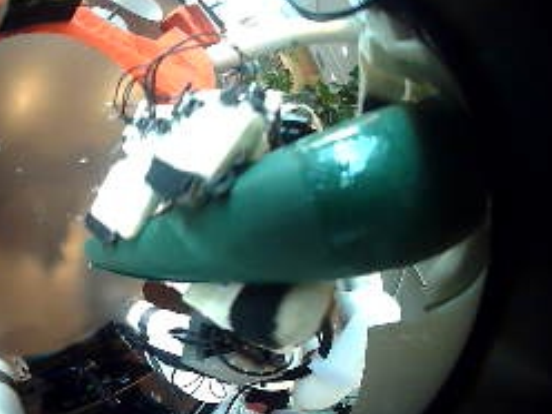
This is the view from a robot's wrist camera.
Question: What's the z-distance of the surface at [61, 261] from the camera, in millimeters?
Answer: 129

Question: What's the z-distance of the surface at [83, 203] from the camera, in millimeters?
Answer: 201

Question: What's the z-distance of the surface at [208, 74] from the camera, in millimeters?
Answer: 1780

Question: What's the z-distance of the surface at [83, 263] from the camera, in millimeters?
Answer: 182

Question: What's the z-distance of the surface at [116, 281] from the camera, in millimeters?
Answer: 265

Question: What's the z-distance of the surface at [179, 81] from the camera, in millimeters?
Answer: 1140

